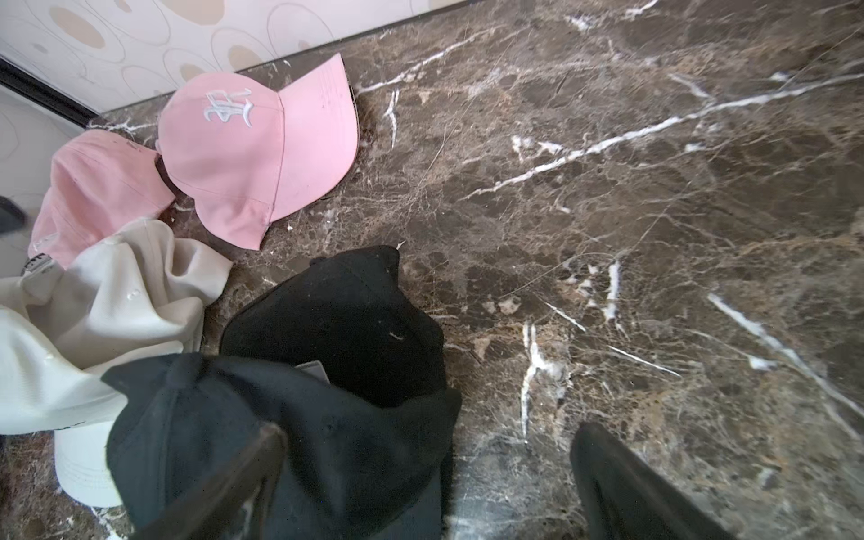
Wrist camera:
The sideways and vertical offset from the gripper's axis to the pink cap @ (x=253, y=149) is 18 centimeters left and 5 centimeters up.
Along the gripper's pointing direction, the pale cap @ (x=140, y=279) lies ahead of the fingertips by 17 centimeters.
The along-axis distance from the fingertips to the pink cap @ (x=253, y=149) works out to 25 centimeters.
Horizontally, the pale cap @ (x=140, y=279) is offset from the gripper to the left.
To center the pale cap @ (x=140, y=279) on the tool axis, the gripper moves 26 centimeters left and 4 centimeters down.
